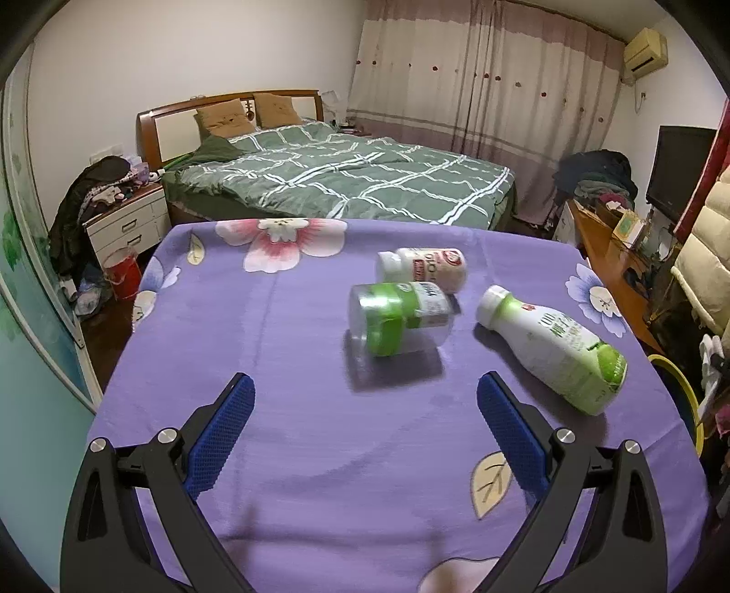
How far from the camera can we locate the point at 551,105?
1765 millimetres

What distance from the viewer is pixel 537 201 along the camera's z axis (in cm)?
234.5

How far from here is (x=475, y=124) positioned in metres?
2.331

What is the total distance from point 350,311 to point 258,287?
10.6 centimetres

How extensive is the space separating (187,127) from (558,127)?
326.4 cm

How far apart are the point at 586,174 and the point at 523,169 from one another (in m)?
0.830

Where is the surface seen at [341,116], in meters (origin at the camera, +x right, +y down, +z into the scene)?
(-0.255, -2.255, 2.905)

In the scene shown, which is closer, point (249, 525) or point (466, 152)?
point (249, 525)

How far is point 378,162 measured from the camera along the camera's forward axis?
1.408 m

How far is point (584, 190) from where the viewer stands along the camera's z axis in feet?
4.988

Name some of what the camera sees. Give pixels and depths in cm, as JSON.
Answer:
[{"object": "green label", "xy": [398, 317], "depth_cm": 19.1}, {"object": "purple floral tablecloth", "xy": [274, 347], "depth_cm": 21.8}, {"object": "green-quilted bed", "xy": [347, 183], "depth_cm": 103.5}, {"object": "nightstand", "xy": [128, 224], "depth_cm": 120.6}]

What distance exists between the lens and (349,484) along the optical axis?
0.141 meters

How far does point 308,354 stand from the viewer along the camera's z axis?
0.215 meters

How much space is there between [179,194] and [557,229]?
2.596 meters

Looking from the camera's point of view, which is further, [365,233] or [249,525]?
[365,233]

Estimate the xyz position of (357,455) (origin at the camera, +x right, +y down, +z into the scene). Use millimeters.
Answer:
(-3, 96, 157)

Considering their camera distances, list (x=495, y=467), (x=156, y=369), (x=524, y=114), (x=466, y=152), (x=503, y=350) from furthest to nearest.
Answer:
(x=466, y=152) > (x=524, y=114) > (x=503, y=350) > (x=156, y=369) > (x=495, y=467)

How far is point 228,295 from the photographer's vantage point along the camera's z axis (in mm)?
259
